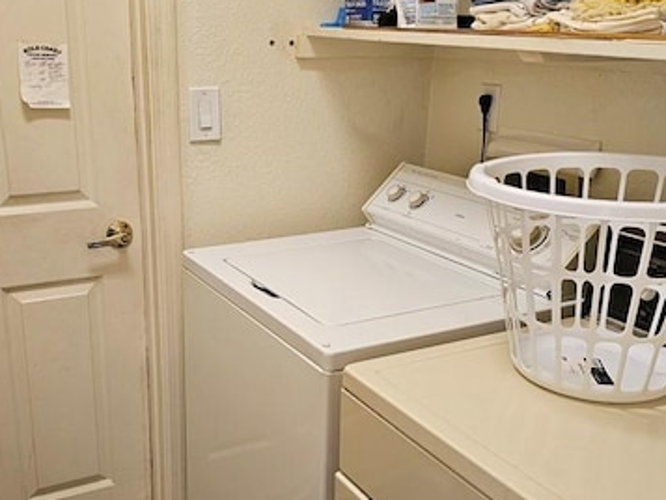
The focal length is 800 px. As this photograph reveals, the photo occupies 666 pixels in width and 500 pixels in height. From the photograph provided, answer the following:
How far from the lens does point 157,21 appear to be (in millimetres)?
1801

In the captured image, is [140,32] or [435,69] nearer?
[140,32]

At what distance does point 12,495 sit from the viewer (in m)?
1.96

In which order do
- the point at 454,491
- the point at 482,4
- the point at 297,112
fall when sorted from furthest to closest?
the point at 297,112 → the point at 482,4 → the point at 454,491

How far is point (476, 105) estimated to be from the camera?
2.09m

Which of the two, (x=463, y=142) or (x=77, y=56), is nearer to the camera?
(x=77, y=56)

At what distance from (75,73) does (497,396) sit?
118cm

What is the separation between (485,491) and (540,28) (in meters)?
0.85

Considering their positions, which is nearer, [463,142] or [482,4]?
[482,4]

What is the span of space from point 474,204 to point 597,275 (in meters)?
0.70

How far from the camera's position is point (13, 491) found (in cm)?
196

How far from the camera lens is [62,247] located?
6.14 feet

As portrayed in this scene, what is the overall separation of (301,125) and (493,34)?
0.66 metres

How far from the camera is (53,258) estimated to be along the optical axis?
1.87 m

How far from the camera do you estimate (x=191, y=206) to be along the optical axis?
195cm

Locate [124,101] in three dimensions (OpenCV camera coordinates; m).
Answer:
(-0.49, -0.35, 1.86)

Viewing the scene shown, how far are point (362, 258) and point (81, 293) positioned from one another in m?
0.70

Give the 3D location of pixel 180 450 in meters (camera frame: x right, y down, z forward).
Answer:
(-0.41, 0.54, 2.10)

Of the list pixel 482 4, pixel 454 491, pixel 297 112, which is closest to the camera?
pixel 454 491

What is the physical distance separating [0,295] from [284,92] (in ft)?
2.79

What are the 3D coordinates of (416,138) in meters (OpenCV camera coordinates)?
(0.23, -0.31, 2.26)

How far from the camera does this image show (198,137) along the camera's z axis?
1.92 metres

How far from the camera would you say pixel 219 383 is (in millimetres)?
1785
